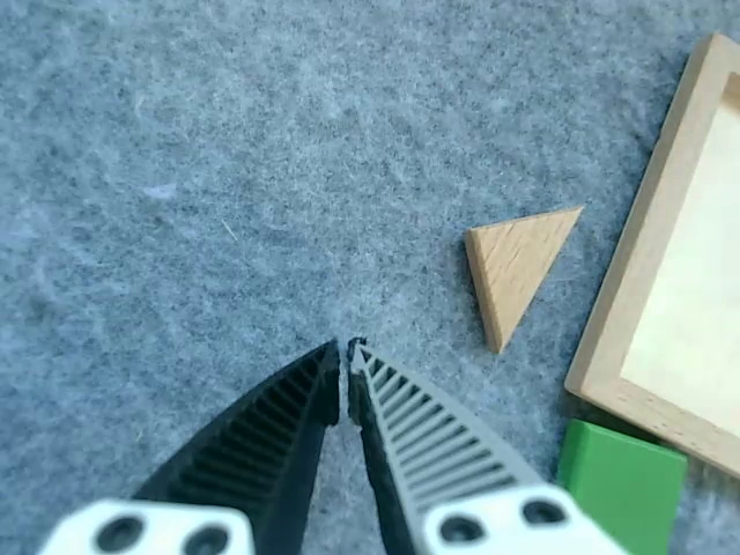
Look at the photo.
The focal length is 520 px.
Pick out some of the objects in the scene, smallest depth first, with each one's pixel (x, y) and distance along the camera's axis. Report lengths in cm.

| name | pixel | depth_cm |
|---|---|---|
| wooden triangle block | [509, 260] | 13.9 |
| green block | [631, 487] | 13.9 |
| wooden tray | [658, 349] | 15.3 |

